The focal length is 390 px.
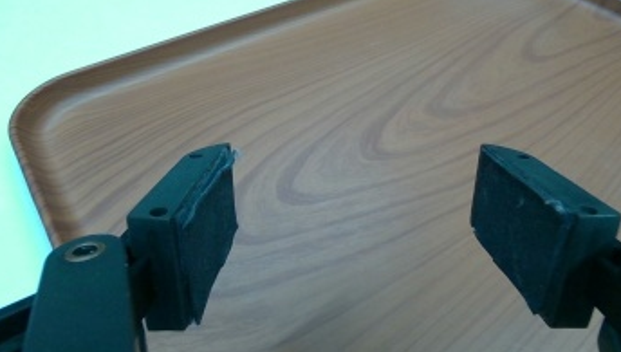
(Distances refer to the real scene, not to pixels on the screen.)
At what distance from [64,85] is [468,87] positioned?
0.699 feet

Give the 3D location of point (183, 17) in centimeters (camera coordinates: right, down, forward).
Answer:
(-8.2, -10.3, 25.7)

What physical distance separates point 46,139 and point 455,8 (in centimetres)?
26.6

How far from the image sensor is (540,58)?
24.1cm

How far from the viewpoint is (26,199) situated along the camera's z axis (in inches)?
6.48

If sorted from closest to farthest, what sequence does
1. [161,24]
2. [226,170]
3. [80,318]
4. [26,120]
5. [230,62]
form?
[80,318] → [226,170] → [26,120] → [230,62] → [161,24]

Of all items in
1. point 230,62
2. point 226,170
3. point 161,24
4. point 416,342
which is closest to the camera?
point 226,170

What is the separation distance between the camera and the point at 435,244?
0.514 feet

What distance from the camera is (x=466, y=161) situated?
0.185 meters

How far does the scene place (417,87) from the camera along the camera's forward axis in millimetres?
218

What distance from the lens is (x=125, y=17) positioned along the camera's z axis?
254 millimetres

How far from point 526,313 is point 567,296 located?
0.261ft

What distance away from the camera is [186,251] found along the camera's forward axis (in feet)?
0.245

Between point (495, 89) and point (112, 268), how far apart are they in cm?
21.7

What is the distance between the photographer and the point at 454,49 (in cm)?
24.4

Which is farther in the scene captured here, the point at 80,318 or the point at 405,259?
the point at 405,259

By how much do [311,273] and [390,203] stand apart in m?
0.047

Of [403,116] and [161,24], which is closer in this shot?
[403,116]

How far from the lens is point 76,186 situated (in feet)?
0.552

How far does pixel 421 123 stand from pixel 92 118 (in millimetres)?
163

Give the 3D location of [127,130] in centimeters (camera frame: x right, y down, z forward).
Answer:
(-8.7, -2.1, 19.0)

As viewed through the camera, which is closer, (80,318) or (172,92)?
(80,318)

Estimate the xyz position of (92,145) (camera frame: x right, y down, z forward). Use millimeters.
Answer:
(-99, -14, 183)
